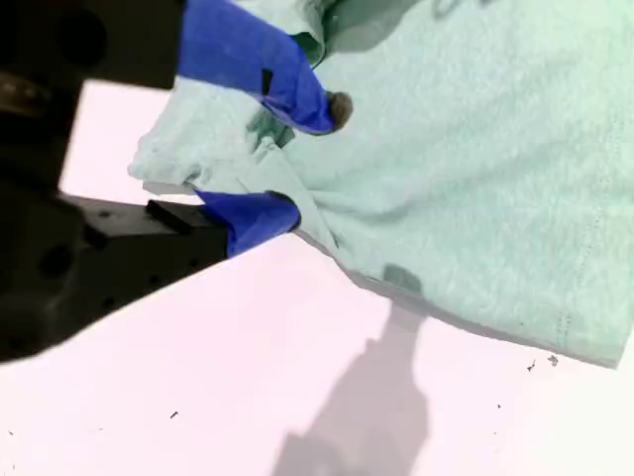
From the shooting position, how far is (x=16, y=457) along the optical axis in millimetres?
268

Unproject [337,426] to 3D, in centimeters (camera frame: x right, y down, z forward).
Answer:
(-0.1, 8.1, 16.1)

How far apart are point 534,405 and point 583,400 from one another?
0.043 feet

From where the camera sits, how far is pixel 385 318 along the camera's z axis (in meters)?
0.162

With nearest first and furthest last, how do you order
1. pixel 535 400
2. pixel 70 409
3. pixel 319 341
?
pixel 535 400 < pixel 319 341 < pixel 70 409

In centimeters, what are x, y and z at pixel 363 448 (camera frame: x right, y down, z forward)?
(0.8, 8.5, 15.2)

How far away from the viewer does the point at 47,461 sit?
250 mm

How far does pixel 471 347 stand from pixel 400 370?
28mm

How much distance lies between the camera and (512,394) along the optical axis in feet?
0.430

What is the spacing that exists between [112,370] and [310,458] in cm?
14.4

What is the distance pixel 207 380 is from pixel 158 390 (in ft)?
0.113

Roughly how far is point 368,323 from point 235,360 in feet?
0.242

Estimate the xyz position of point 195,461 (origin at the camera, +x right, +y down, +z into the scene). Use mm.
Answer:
(-64, 114, 193)

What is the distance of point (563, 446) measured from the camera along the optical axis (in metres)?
0.121

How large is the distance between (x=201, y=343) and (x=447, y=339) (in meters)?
0.128

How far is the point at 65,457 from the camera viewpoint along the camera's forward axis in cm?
24.2

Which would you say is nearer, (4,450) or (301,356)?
(301,356)

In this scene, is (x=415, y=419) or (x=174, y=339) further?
(x=174, y=339)

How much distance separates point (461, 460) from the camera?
133mm

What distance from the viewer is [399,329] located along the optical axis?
0.158 m

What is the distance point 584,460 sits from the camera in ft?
0.385

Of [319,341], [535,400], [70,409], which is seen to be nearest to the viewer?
[535,400]

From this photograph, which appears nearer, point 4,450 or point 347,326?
point 347,326
